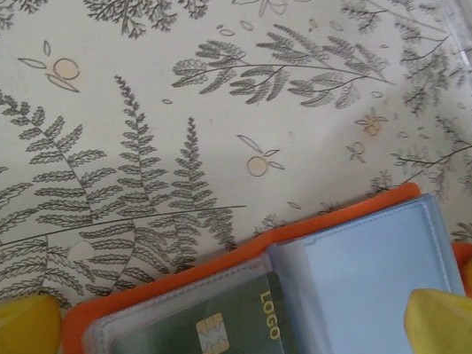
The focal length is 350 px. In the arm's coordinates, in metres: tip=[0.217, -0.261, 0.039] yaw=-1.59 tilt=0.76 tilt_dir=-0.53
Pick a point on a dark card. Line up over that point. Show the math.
Dark card: at (223, 342)
Spot straight below the gripper: (222, 306)
Error right in the picture ≈ 0.000 m
Error up in the picture ≈ -0.010 m
Picture right, in the arm's axes = (cos(yaw), sin(yaw)) = (cos(-1.59), sin(-1.59)) = (-0.019, -1.000)
Picture up, in the arm's axes = (-sin(yaw), cos(yaw)) = (1.000, -0.019)
Move = error right · picture right + error up · picture up = 0.000 · (-0.019, -1.000) + (-0.010) · (1.000, -0.019) = (-0.010, 0.000) m
New position = tip + move = (0.217, -0.261) + (-0.010, 0.000) = (0.207, -0.261) m
Distance to move = √((-0.010)² + 0.000²) = 0.010 m
Lined up before moving (within 0.02 m)? 0.010 < 0.02, so yes
